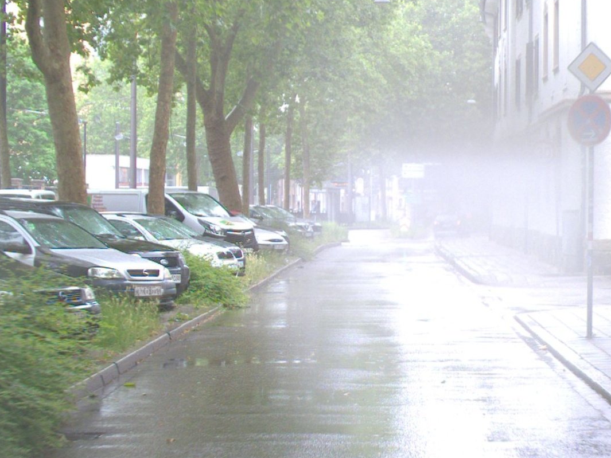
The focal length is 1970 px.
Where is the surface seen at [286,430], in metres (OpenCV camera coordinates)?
(-0.13, 1.38, 13.60)

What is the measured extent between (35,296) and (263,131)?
5662 cm

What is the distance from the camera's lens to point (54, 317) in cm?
1381

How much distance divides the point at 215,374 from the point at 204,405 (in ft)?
9.60

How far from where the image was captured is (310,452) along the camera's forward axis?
12284 mm

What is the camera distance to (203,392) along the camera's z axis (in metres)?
16.5

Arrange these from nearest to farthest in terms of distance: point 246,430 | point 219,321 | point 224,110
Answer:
1. point 246,430
2. point 219,321
3. point 224,110

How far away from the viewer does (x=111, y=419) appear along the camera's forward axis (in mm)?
14727

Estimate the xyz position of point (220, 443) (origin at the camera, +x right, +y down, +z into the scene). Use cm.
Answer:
(-55, 139, 1282)

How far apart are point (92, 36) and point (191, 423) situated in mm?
20846

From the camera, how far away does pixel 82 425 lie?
1414cm

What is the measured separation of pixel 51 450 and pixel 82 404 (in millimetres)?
1407

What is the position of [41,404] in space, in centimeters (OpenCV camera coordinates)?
(-163, 107, 1220)

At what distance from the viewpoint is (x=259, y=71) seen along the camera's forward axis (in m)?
63.0

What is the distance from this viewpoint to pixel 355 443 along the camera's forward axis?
42.2ft

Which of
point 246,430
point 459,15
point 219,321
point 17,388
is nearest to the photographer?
point 17,388

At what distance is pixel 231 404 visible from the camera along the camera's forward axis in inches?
607

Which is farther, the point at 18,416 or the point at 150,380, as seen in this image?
the point at 150,380

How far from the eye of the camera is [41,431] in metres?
12.1

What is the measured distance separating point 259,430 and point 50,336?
1594 millimetres

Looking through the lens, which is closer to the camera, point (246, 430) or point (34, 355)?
point (34, 355)

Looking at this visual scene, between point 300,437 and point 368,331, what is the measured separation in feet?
31.4

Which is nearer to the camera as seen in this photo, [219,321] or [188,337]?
[188,337]
